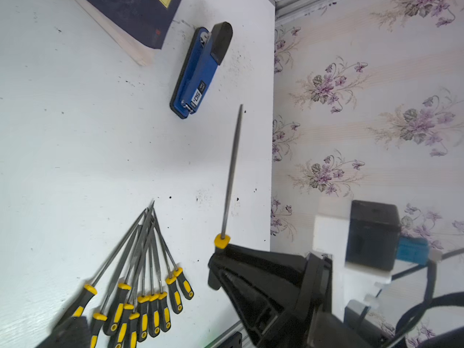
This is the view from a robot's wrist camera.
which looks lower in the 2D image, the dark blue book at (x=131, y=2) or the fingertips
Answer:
the fingertips
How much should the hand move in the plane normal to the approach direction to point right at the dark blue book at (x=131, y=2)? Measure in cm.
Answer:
left 9.1 cm; up 14.5 cm
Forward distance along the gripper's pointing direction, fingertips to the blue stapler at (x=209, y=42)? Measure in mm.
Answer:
387 mm
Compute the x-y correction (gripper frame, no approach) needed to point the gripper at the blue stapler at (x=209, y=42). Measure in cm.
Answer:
right 1.0 cm; up 10.5 cm
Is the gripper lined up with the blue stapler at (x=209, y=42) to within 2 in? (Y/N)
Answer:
N
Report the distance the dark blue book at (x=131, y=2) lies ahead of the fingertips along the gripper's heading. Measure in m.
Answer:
0.316 m
